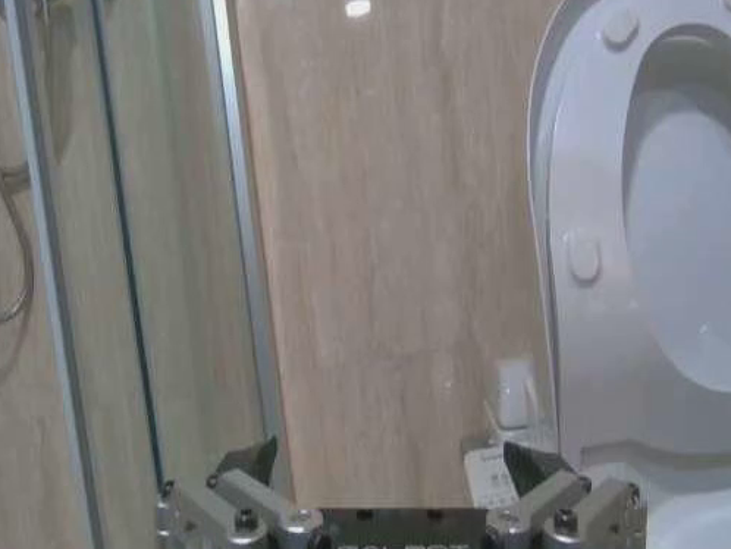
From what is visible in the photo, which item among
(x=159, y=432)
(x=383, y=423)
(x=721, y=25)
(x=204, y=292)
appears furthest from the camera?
(x=383, y=423)

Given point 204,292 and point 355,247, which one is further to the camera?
point 355,247

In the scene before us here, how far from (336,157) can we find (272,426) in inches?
15.26

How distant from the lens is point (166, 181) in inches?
25.84

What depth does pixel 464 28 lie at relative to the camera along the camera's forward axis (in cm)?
88.3

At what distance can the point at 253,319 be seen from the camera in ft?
2.777

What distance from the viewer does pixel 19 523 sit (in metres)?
0.899

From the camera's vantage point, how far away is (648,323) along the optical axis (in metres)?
0.492

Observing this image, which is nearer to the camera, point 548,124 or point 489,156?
point 548,124

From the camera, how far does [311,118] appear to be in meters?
0.904

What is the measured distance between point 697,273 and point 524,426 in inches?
10.37

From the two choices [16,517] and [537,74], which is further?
[16,517]

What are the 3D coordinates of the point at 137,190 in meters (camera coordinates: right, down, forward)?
(-0.260, -0.071, 0.544)

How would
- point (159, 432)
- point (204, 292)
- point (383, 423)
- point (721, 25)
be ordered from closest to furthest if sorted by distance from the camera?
point (159, 432), point (721, 25), point (204, 292), point (383, 423)

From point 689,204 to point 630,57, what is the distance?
153 millimetres

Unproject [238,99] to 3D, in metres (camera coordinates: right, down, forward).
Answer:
(-0.236, -0.242, 0.888)

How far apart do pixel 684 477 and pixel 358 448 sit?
0.528 meters

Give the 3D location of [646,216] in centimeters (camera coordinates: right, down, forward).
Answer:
(34.3, -5.3, 57.5)

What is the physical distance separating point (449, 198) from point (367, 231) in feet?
0.522

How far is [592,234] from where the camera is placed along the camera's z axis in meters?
0.514

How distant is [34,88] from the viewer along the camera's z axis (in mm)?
483

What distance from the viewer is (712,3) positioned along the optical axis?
558 millimetres

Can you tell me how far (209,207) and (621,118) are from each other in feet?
2.015
